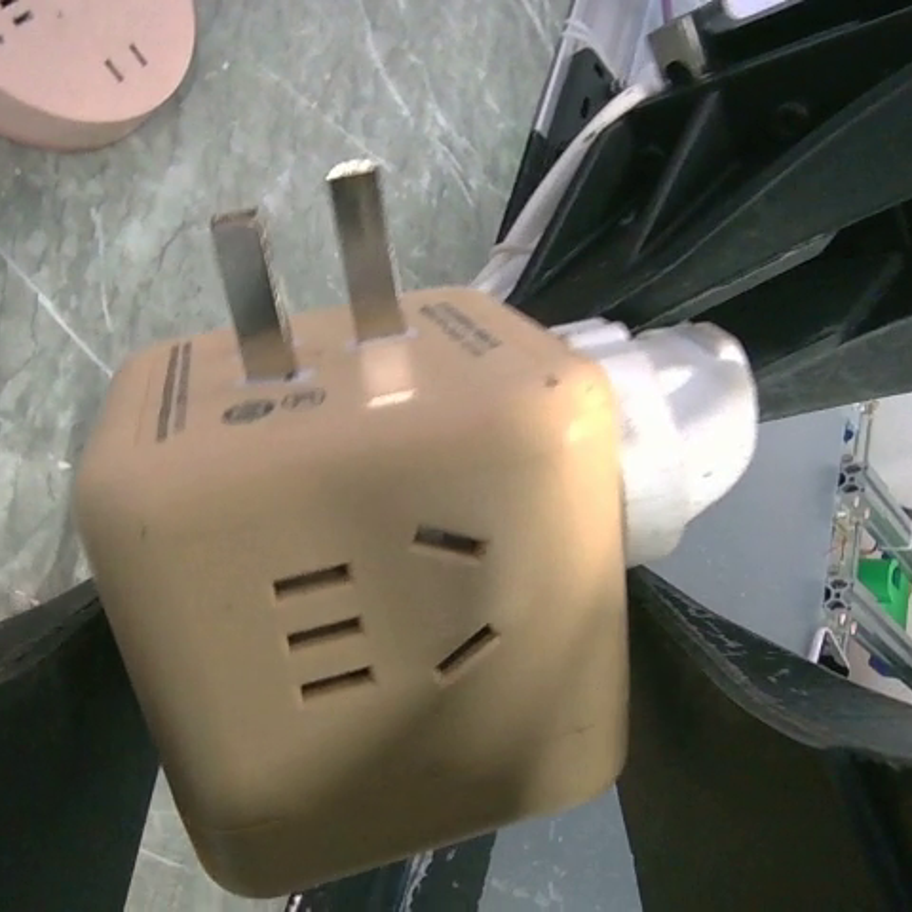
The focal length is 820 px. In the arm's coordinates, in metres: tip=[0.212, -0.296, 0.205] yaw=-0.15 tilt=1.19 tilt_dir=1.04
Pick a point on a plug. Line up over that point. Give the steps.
Plug: pixel (367, 531)
Spot straight below the gripper: (42, 566)
Offset right in the image: about -0.048 m, after correcting for the viewing angle (in raw pixels, the point is right of the landing spot)
Offset up in the image: about 0.000 m
Image right, in the arm's axes = (cos(yaw), sin(yaw)) = (cos(-0.15), sin(-0.15)) = (0.989, -0.149)
Image up, in the arm's axes = (-sin(yaw), cos(yaw)) = (0.149, 0.989)
Move = offset right * image right + offset up * image up = -0.048 * (0.989, -0.149) + 0.000 * (0.149, 0.989) = (-0.047, 0.007) m
Goal = tip + move = (0.212, -0.296) + (-0.047, 0.007) = (0.165, -0.289) m
Distance to move = sqrt((-0.047)^2 + 0.007^2) = 0.048 m
Already lined up (within 0.02 m)? 0.048 >= 0.02, so no
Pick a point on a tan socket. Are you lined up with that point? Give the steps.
Tan socket: pixel (59, 71)
Spot straight below the gripper: (42, 566)
Offset right in the image: about -0.020 m, after correcting for the viewing angle (in raw pixels, the point is right of the landing spot)
Offset up in the image: about 0.164 m
Image right, in the arm's axes = (cos(yaw), sin(yaw)) = (cos(-0.15), sin(-0.15)) = (0.989, -0.149)
Image up, in the arm's axes = (-sin(yaw), cos(yaw)) = (0.149, 0.989)
Move = offset right * image right + offset up * image up = -0.020 * (0.989, -0.149) + 0.164 * (0.149, 0.989) = (0.005, 0.165) m
Goal = tip + move = (0.212, -0.296) + (0.005, 0.165) = (0.217, -0.131) m
Distance to move = sqrt(0.005^2 + 0.165^2) = 0.165 m
Lined up (within 0.02 m)? 0.165 >= 0.02, so no
